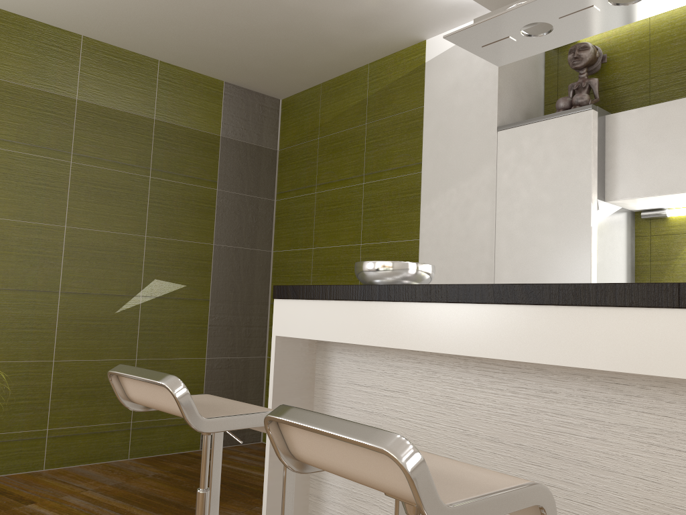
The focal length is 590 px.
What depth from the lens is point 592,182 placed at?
110 inches

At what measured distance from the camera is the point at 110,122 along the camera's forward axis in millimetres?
3961

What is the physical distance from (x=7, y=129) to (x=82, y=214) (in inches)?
25.5

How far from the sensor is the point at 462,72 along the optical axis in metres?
3.46

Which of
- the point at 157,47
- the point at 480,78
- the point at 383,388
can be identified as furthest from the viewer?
the point at 157,47

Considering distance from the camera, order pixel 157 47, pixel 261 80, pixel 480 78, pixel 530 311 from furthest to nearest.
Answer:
1. pixel 261 80
2. pixel 157 47
3. pixel 480 78
4. pixel 530 311

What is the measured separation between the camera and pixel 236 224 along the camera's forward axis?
4.56 m

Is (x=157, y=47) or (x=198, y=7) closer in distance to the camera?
(x=198, y=7)

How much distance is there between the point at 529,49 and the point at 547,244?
1148 mm

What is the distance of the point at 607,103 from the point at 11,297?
360 cm

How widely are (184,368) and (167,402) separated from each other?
8.88 ft

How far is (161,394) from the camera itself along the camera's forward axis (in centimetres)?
164

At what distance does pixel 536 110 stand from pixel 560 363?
8.11 feet

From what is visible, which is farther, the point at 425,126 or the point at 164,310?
the point at 164,310

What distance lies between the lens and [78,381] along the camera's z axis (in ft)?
12.4

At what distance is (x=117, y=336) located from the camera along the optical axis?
394cm

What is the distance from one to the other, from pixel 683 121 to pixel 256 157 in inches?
119

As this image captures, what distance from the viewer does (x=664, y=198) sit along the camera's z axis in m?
2.76

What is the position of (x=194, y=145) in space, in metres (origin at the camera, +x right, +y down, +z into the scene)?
(-1.09, -0.82, 4.35)

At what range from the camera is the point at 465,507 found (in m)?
0.97

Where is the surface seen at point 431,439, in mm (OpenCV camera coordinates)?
(288, 594, 1940)

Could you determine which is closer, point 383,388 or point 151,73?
point 383,388

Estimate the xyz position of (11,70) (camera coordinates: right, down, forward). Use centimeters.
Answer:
(-200, -112, 358)
